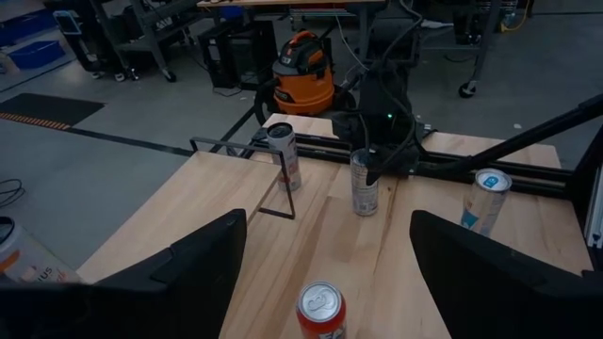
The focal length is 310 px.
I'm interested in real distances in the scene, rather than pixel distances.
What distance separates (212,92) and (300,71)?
1367mm

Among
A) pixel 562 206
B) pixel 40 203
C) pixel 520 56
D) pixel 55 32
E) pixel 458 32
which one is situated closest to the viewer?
pixel 562 206

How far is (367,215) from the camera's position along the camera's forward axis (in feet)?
2.089

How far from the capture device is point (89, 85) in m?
3.809

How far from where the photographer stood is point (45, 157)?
8.666 feet

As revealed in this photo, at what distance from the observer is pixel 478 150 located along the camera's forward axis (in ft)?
2.456

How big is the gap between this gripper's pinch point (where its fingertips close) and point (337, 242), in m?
0.504

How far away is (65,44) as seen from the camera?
468.7 cm

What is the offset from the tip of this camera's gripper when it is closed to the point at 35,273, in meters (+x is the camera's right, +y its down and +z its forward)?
(-0.274, 0.080, 0.187)

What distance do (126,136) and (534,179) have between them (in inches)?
118.21

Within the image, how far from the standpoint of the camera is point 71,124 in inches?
120.55

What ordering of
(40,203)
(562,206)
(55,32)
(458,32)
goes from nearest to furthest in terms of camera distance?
(562,206) < (40,203) < (458,32) < (55,32)

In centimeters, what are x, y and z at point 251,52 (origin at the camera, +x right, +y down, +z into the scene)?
(-50.2, -115.3, 291.2)

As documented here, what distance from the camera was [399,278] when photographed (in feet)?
1.721

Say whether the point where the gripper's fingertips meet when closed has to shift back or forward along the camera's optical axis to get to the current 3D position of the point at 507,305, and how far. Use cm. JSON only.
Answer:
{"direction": "back", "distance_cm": 4.6}

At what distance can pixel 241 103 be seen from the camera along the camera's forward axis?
2.993 meters

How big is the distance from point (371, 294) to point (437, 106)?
7.822ft

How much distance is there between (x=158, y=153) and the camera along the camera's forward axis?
249.2 centimetres

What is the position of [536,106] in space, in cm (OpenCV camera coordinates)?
(183.5, -51.7, 237.2)

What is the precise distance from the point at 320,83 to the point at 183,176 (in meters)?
1.967

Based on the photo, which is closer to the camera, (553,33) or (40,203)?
(40,203)

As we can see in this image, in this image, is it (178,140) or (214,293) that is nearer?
(214,293)

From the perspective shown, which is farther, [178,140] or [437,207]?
[178,140]

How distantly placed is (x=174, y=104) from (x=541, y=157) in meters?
3.142

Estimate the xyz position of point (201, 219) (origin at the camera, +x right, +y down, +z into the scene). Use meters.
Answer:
(-0.161, 0.075, 0.479)

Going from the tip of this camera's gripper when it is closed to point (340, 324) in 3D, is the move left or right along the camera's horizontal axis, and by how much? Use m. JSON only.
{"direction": "right", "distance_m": 0.037}

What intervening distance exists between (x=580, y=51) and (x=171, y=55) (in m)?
4.798
